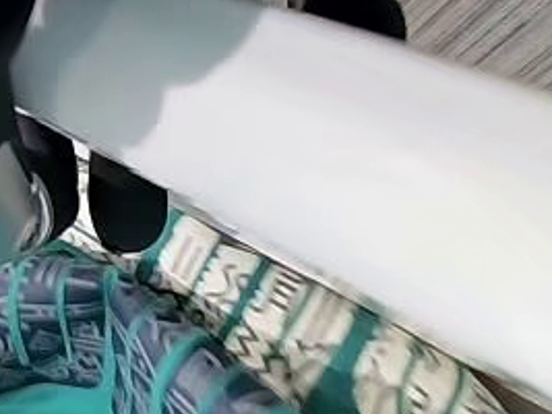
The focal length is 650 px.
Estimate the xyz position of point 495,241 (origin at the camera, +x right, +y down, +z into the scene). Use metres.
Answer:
(0.020, 0.003, 0.067)

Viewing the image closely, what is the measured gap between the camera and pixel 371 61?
0.237 feet

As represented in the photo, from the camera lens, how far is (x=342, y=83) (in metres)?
0.072

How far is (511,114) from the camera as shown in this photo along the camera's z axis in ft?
0.223

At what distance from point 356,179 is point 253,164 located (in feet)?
0.040

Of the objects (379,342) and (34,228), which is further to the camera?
(379,342)

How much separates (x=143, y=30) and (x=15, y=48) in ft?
0.068

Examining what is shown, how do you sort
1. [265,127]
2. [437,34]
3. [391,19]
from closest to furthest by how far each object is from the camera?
1. [265,127]
2. [391,19]
3. [437,34]

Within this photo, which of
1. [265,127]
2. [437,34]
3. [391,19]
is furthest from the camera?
[437,34]

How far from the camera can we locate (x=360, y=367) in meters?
0.138

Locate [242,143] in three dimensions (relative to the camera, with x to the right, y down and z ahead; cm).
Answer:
(-0.4, -0.7, 7.6)

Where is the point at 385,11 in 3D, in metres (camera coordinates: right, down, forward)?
(0.020, -0.036, 0.125)

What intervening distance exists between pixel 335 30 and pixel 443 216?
24 mm

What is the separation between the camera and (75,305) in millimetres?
150

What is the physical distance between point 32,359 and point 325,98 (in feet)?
0.379

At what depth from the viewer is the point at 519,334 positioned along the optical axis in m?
0.067

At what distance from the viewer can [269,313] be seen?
143 millimetres

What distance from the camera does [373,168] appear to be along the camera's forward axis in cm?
7.1

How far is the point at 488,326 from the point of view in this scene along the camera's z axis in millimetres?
68

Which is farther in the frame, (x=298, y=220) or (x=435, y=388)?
(x=435, y=388)

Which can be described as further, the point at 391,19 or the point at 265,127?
the point at 391,19

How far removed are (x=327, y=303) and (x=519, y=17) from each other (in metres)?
0.692

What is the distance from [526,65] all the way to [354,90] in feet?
2.374
